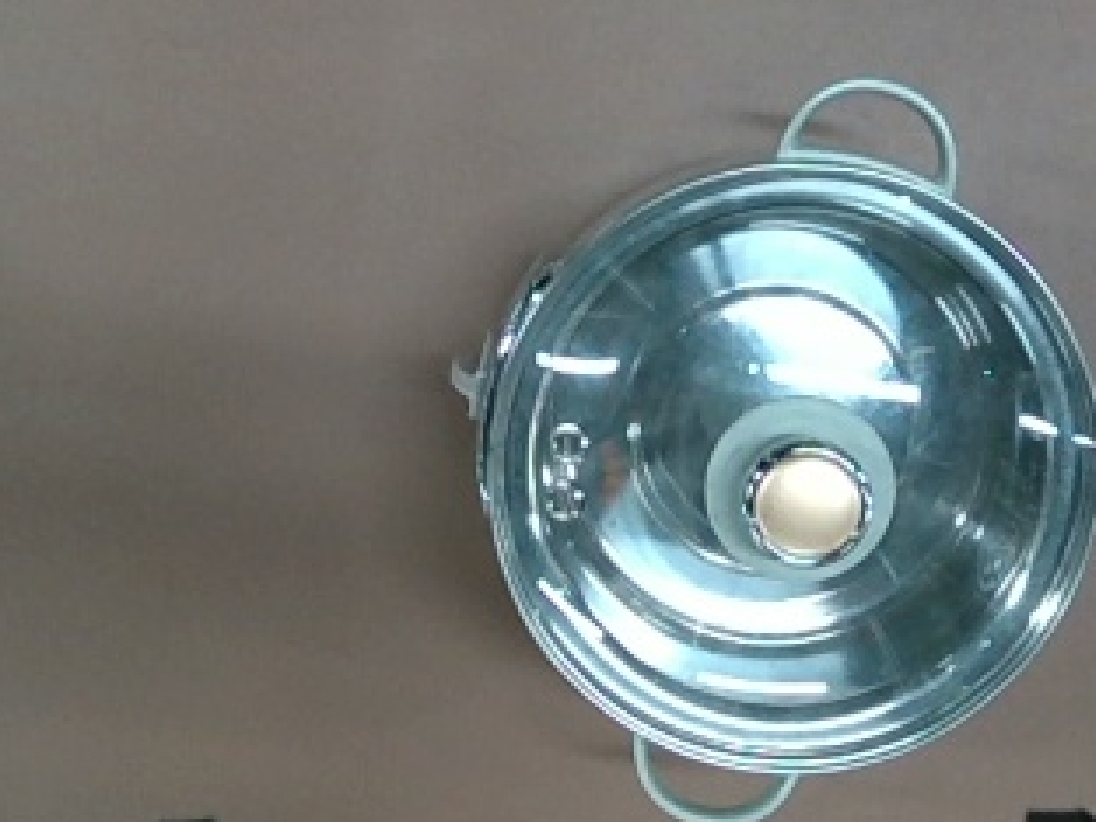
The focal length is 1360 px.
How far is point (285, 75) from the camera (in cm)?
63.5
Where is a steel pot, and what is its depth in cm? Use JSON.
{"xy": [789, 470], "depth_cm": 47.9}
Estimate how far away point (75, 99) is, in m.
0.632
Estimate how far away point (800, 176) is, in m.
0.528
